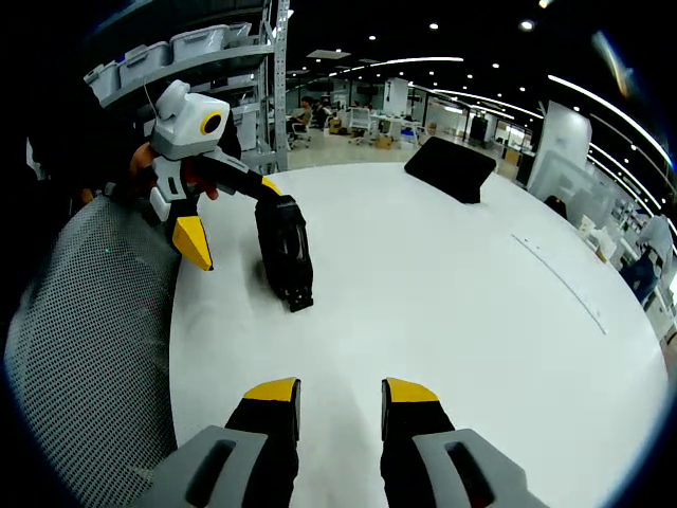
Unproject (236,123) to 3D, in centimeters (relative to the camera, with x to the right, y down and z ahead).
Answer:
(-56.4, -77.8, 92.3)

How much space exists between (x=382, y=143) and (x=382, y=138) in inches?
4.05

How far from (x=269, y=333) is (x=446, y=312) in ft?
0.579

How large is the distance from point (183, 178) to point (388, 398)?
0.789 ft

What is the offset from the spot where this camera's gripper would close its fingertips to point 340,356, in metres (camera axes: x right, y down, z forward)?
(-0.005, 0.012, 0.052)

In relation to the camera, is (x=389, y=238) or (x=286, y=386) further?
(x=389, y=238)

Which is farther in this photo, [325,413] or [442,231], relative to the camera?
[442,231]

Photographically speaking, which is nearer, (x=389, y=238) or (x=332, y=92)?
(x=389, y=238)

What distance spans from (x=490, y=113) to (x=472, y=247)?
6580 millimetres

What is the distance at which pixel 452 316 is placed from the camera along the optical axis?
0.206 m

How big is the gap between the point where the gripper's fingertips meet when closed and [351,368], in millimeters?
48

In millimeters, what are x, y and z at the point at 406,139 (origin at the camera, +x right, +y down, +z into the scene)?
(1325, -2616, 3870)

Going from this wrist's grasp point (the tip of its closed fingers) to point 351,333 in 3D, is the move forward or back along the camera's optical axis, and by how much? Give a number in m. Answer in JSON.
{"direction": "forward", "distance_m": 0.068}

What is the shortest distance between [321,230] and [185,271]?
198 millimetres

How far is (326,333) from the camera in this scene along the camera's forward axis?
0.193 meters

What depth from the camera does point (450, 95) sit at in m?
4.166

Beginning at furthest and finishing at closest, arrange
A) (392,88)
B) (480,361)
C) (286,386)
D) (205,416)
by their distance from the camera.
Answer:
(392,88) → (480,361) → (205,416) → (286,386)

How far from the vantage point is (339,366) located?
170mm

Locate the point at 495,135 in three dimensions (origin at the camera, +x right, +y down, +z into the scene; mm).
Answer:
(4008, -3436, 4033)

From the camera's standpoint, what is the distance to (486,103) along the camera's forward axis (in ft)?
12.459

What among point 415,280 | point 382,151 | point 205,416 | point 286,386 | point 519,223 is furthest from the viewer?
point 382,151

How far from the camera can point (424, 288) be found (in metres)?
0.235

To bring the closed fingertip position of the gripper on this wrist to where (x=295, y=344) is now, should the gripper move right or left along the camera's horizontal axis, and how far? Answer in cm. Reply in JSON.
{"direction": "left", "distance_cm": 4.4}

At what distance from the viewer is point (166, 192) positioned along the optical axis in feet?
0.477

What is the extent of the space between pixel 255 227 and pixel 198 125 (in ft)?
0.628

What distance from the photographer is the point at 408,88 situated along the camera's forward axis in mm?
4294

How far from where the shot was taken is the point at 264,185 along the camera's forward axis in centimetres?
24.5
